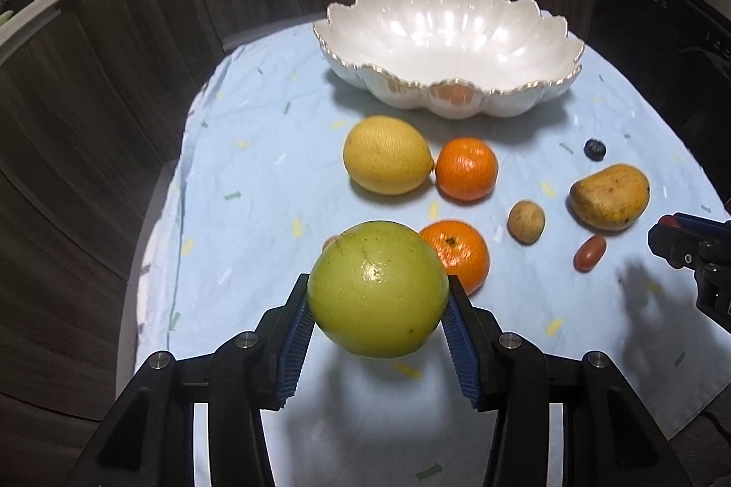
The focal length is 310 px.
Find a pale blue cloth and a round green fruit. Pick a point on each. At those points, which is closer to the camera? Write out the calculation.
Pale blue cloth: at (261, 184), depth ≈ 24.2 cm
Round green fruit: at (378, 289), depth ≈ 8.3 cm
Comparison: 8.3 < 24.2
Answer: round green fruit
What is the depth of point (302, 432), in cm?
13.5
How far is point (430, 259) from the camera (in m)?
0.094
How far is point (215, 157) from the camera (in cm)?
26.4
